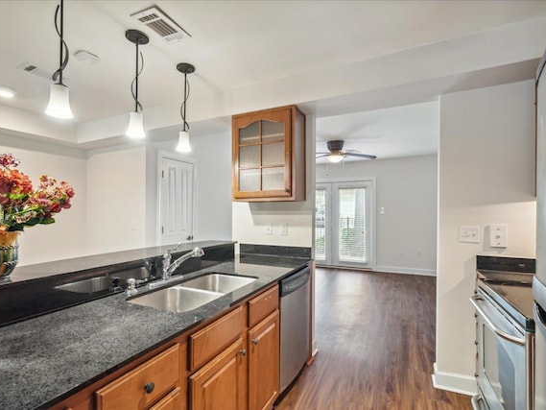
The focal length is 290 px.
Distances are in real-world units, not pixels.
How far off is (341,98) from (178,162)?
2.84m

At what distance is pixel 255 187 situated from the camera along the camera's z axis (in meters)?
2.65

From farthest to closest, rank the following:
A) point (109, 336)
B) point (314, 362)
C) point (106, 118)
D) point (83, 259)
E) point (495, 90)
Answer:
point (106, 118) > point (314, 362) > point (495, 90) > point (83, 259) > point (109, 336)

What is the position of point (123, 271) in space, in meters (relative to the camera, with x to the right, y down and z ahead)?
(-0.88, 0.39, 1.70)

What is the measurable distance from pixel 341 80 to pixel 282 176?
34.9 inches

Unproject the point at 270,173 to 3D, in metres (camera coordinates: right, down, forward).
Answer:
(-0.03, -0.28, 2.59)

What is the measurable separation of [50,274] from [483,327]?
2524mm

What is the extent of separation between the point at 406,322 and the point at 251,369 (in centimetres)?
263

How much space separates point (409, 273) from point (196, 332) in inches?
237

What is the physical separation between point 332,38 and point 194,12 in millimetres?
908

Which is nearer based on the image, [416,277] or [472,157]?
[472,157]

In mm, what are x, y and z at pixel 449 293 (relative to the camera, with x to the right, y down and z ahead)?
(1341, 673, 2292)

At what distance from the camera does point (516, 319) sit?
1.41 m

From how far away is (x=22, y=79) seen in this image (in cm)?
249

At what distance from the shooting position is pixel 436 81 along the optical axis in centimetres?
208

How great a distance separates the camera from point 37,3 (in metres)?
1.59

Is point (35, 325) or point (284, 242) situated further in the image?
point (284, 242)

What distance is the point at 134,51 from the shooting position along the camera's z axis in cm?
210

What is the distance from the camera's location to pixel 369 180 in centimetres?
664

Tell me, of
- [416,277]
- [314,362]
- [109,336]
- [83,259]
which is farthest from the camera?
[416,277]

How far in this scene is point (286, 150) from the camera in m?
2.50

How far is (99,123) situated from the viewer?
3.59 m

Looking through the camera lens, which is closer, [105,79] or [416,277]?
[105,79]
